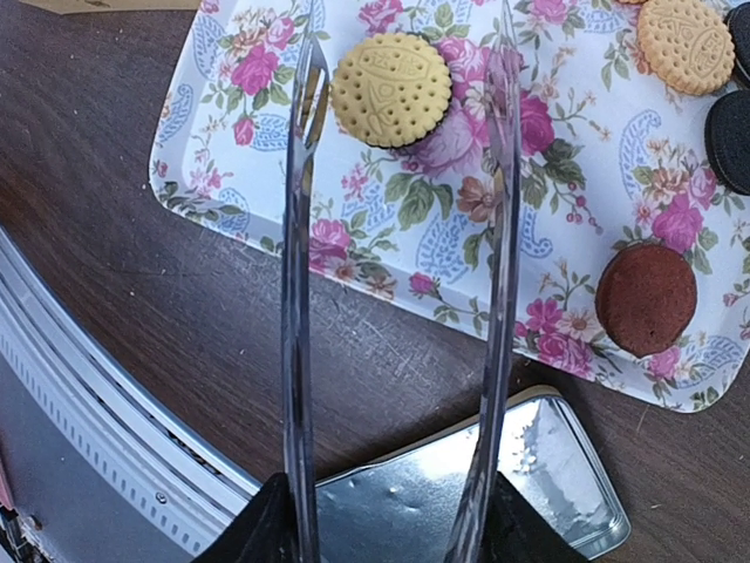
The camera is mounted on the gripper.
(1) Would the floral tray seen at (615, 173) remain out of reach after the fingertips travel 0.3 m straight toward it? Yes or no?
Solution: No.
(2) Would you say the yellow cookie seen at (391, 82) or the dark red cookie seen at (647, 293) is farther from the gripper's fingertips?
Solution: The yellow cookie.
